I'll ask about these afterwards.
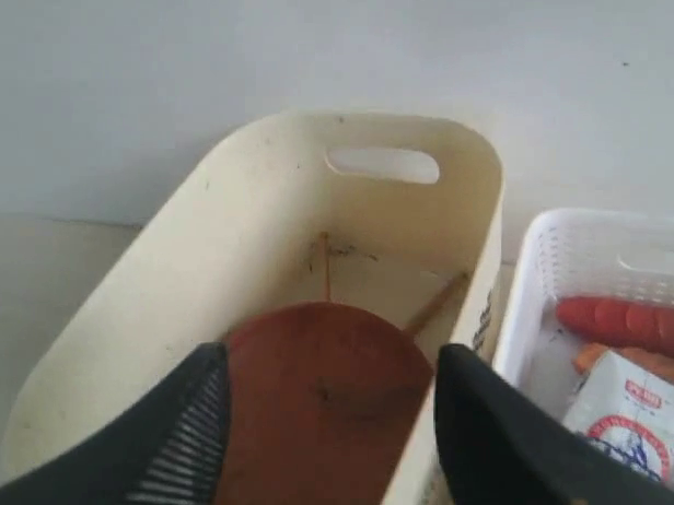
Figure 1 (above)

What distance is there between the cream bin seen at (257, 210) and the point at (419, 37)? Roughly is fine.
6 in

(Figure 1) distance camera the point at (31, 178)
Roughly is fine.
20 in

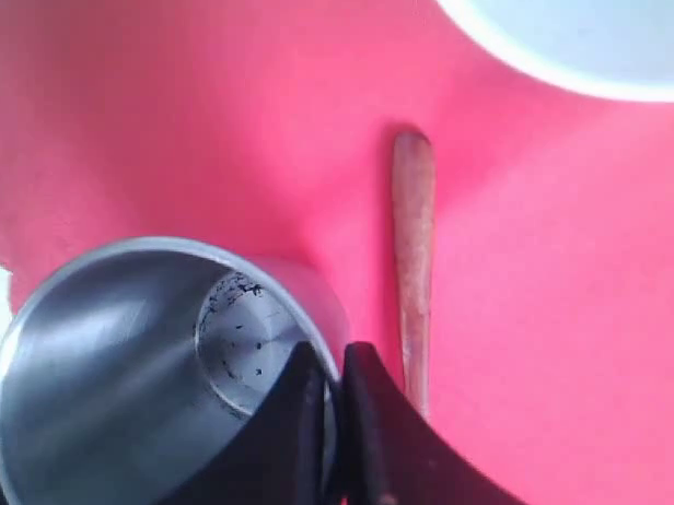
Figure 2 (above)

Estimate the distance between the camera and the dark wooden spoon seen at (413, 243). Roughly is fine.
7 in

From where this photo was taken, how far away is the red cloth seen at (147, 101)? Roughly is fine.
8 in

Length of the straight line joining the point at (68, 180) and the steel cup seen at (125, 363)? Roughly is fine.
4 in

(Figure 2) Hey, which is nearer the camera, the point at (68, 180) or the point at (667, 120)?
the point at (667, 120)

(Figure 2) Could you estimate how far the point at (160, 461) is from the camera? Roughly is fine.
6 in

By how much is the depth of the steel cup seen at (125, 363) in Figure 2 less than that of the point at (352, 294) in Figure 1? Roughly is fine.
10 in

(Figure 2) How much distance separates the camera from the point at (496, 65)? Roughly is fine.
7 in

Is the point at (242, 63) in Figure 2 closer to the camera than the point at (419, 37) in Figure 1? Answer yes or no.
yes

